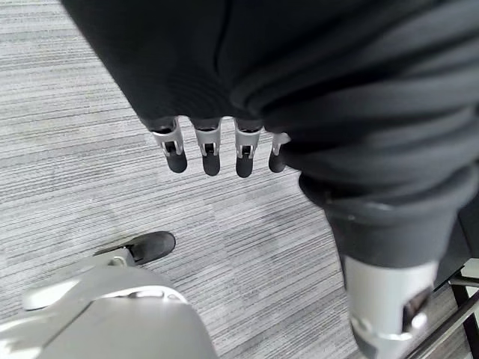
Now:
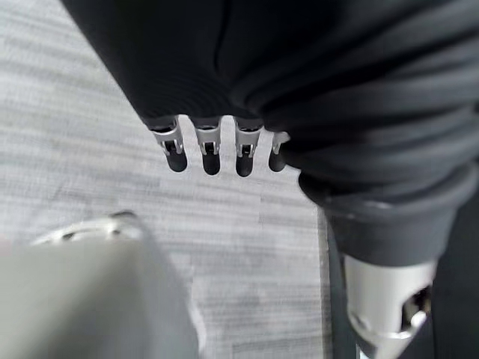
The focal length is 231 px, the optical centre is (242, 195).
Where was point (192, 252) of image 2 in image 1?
[210, 190]
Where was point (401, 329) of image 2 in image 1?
on the gripper
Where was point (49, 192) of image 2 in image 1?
[54, 179]
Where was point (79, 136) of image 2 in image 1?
[54, 116]
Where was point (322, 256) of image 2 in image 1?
hidden
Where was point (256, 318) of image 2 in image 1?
[291, 229]
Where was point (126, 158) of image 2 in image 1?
[109, 123]
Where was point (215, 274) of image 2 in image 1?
[239, 203]
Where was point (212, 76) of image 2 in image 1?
on the gripper
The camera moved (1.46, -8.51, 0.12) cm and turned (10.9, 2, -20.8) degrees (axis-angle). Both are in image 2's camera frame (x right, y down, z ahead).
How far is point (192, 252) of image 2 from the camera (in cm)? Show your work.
Same point in image 1: (210, 190)
Lens distortion: small
With the camera's turn undone = (210, 190) rotated by (-10.9, -2, 20.8) degrees = (198, 221)
Disparity in y = 221 − 252 = -31 px
Pixels from centre = 221 − 195 = 26 px
Depth = (focal length × move down − pixels from centre × move ahead) ÷ disparity = (231 × (-8.51) − 26 × 0.12) ÷ (-31) = (-1965.81 − 3.12) ÷ (-31) = -1968.93 ÷ (-31) = 63.5 cm
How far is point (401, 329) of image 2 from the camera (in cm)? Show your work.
Same point in image 1: it moves with the camera, so can't triangulate
Depth by eye ≈ 6.7 cm
